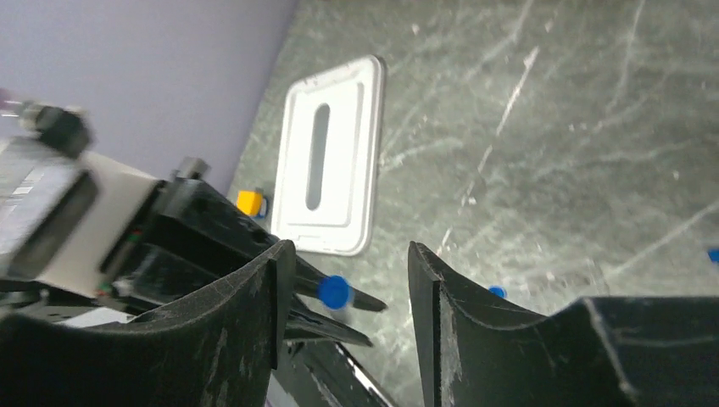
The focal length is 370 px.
Relative to the camera, the spot at pixel (236, 93) sits at a depth of 72.7cm.
Relative to the camera, the spot at pixel (7, 197) sits at a depth of 11.4cm.
Relative to the camera, the spot at pixel (222, 221) sits at a depth of 17.8cm.
Relative to the camera, the spot at pixel (482, 97) sits at a depth of 42.4cm.
Relative to the camera, the spot at pixel (322, 324) sits at a depth of 19.2cm.
Relative to the camera, the spot at pixel (543, 35) sits at a depth of 38.8cm.
Looking through the camera, the spot at pixel (280, 204) is about 63.4cm away.
